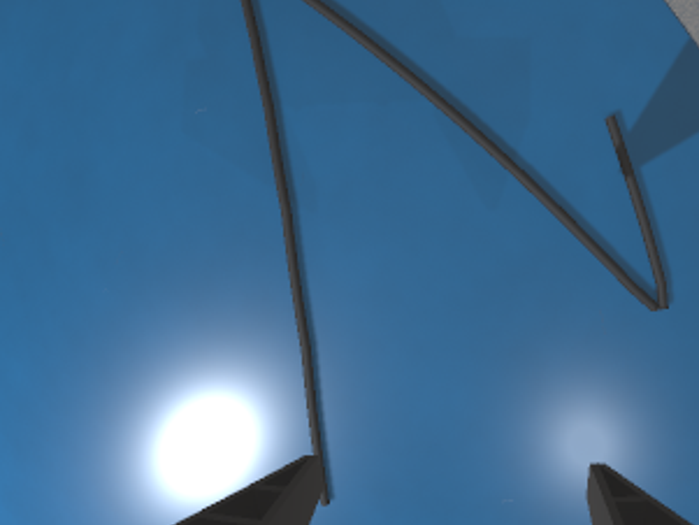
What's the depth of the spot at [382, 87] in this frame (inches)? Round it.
9 inches
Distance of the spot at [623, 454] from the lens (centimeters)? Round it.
23 centimeters
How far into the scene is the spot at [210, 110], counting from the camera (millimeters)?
253 millimeters
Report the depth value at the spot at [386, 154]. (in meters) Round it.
0.24 meters
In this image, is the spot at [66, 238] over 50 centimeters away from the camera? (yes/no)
no
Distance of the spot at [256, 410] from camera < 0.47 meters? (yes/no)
yes
